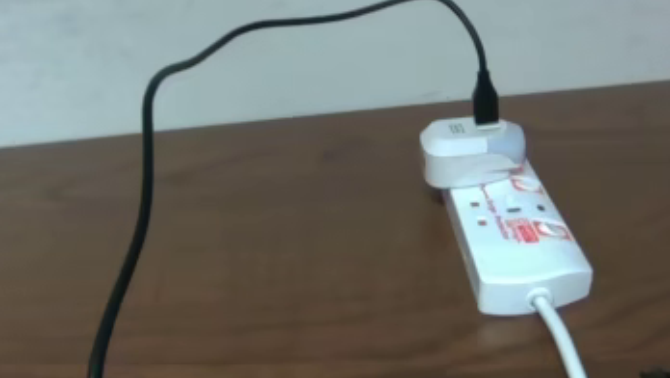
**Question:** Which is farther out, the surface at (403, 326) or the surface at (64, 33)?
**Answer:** The surface at (64, 33).

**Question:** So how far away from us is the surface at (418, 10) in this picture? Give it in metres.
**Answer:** ~0.575 meters.

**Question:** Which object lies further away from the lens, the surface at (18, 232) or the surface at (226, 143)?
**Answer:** The surface at (226, 143).

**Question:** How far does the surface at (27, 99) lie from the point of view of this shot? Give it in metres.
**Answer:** ~0.598 meters.

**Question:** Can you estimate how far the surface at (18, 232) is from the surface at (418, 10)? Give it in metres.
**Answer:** ~0.387 meters.

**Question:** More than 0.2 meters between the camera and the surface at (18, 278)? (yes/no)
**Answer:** Yes.

